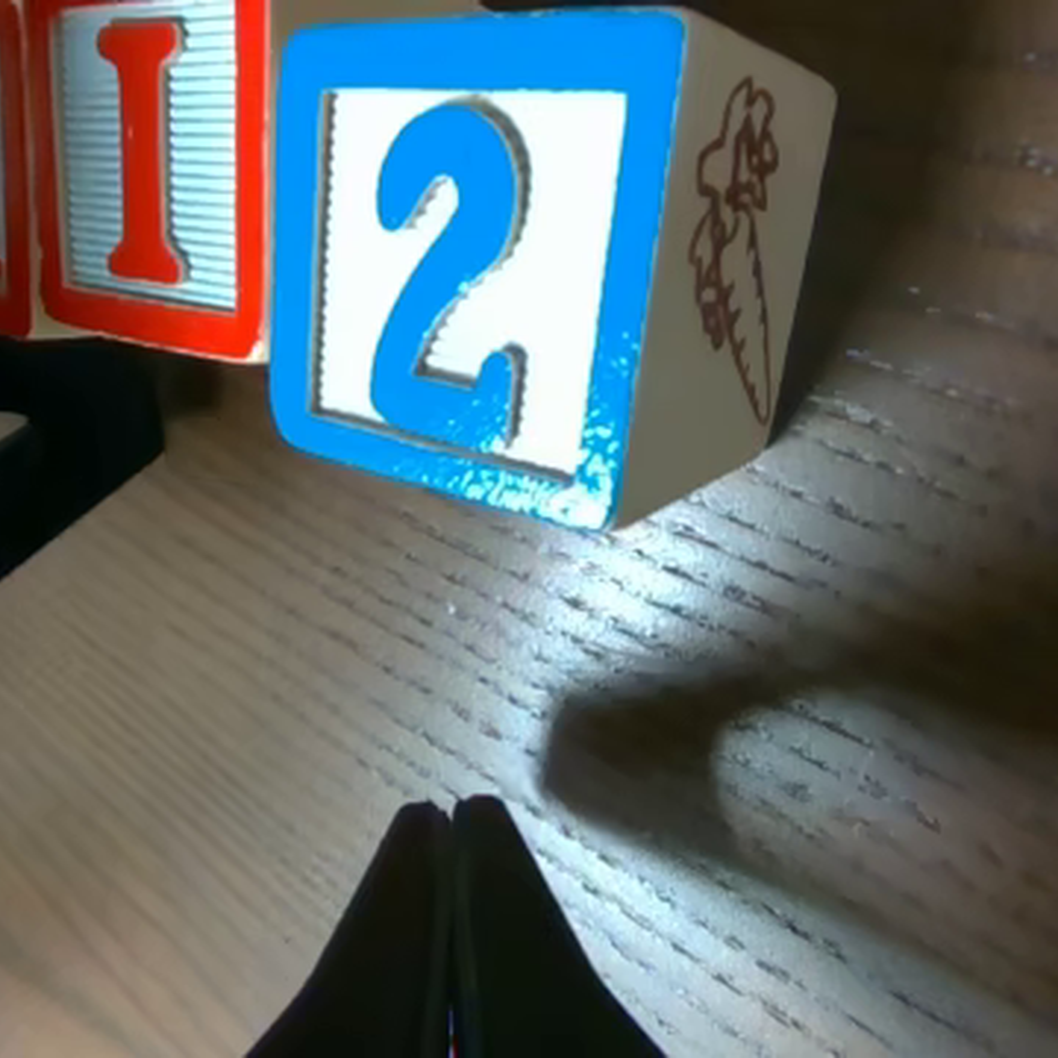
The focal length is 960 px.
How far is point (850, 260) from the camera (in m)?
0.074
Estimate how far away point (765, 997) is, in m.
0.093
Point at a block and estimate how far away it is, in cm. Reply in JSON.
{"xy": [548, 177], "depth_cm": 5.4}
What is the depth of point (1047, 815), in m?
0.074
